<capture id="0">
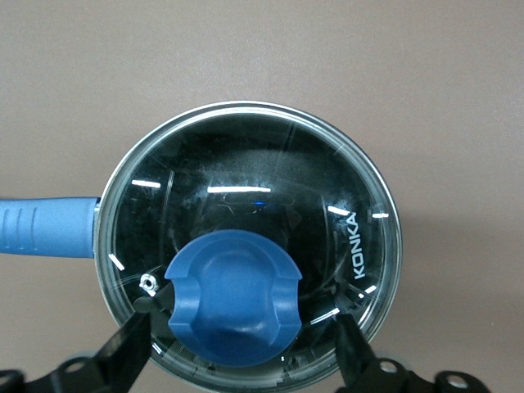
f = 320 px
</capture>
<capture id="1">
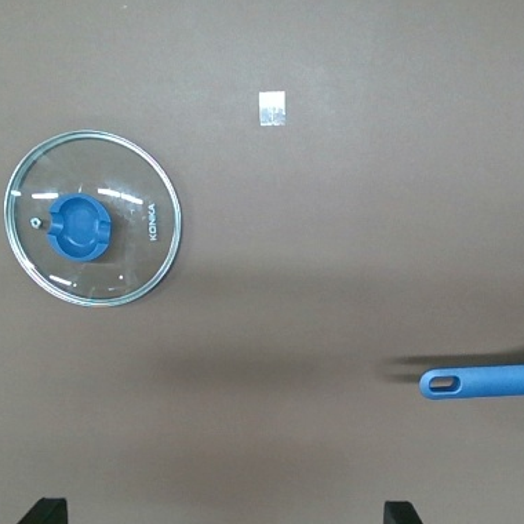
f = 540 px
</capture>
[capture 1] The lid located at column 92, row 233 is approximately 0.17m in width.
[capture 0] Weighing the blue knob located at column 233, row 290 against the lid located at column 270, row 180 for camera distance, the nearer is the blue knob.
